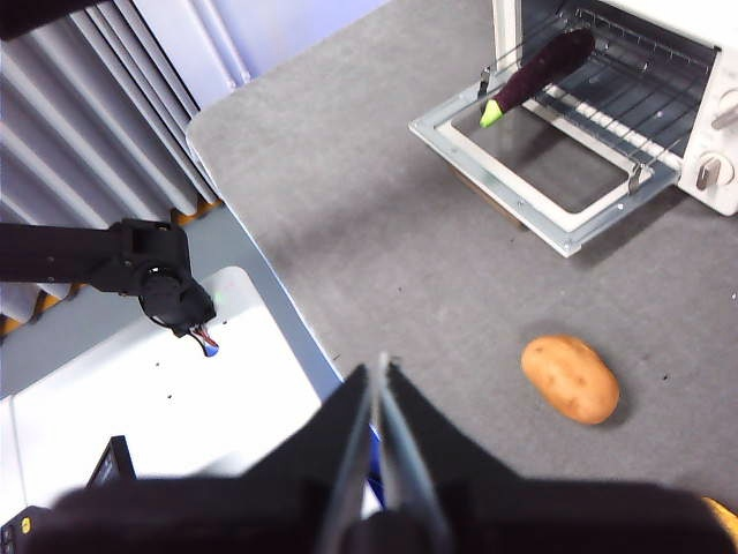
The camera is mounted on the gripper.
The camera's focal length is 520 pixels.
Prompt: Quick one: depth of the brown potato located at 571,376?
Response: The camera is 18.0 in from the brown potato located at 571,376.

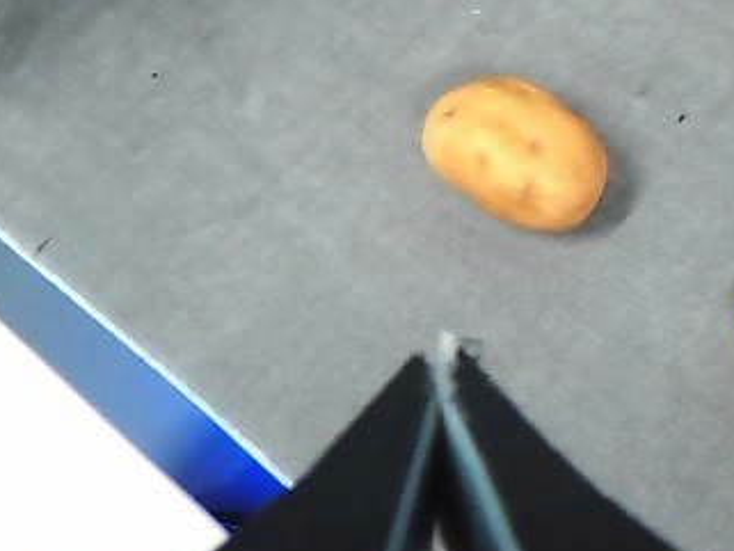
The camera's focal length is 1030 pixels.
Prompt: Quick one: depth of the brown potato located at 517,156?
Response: The camera is 17.8 in from the brown potato located at 517,156.

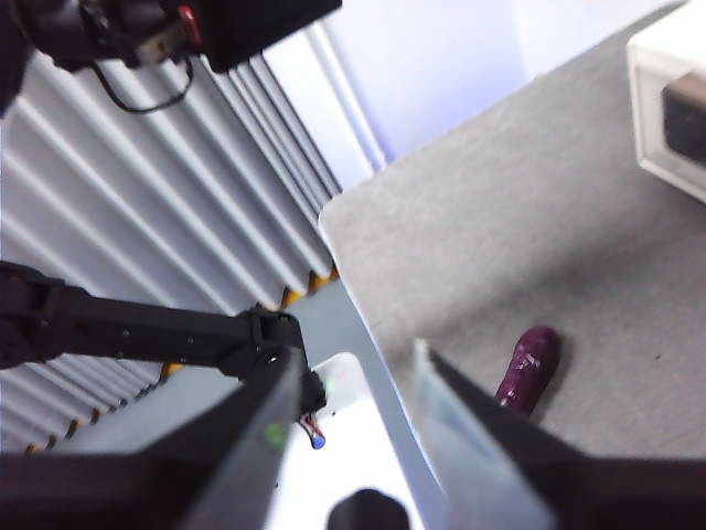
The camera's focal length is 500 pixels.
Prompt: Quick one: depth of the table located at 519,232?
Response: The camera is 26.8 in from the table located at 519,232.

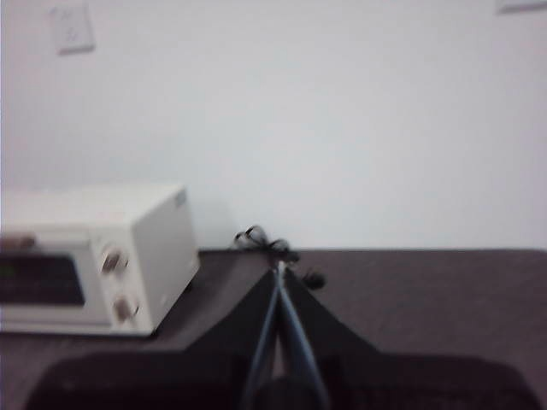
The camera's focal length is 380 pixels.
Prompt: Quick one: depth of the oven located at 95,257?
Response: The camera is 21.0 in from the oven located at 95,257.

